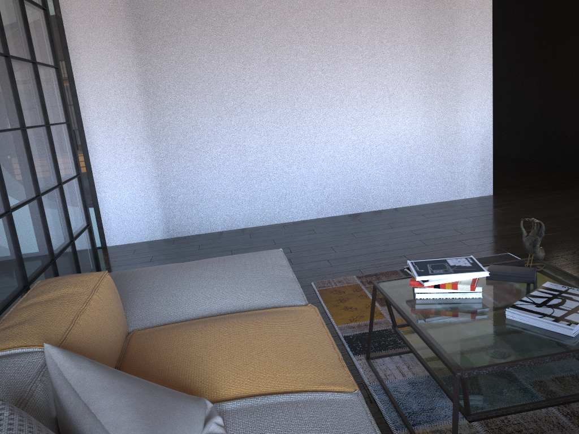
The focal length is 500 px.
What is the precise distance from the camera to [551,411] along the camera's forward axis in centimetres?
182

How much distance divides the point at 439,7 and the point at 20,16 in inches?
142

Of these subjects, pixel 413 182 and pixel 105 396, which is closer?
pixel 105 396

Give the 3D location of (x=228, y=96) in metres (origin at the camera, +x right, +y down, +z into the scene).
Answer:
(-0.56, -1.14, 4.65)

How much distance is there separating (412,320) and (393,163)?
3451mm

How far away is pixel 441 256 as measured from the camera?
3575mm

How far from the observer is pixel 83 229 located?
3.56 metres

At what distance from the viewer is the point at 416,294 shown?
1.94 meters

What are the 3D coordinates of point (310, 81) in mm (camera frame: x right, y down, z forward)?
(195, -1309, 4732)

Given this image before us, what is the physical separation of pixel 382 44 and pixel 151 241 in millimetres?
2894

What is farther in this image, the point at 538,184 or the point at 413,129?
the point at 538,184

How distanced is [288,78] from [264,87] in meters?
0.24

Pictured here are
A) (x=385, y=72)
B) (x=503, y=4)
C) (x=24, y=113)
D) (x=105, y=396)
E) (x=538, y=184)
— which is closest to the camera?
(x=105, y=396)

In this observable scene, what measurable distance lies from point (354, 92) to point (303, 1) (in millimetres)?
945

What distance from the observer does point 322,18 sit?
4.62 metres

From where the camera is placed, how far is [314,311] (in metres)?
2.04

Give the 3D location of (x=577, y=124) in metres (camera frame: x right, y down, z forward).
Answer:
(3.46, -1.16, 6.03)

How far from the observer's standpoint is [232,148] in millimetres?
4765

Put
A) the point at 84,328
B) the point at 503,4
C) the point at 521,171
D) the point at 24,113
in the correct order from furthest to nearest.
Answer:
the point at 503,4, the point at 521,171, the point at 24,113, the point at 84,328

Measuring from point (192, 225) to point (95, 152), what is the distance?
1.11 m

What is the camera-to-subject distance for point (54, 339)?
4.54 ft

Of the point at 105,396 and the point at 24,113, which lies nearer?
the point at 105,396

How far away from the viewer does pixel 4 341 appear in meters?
1.37
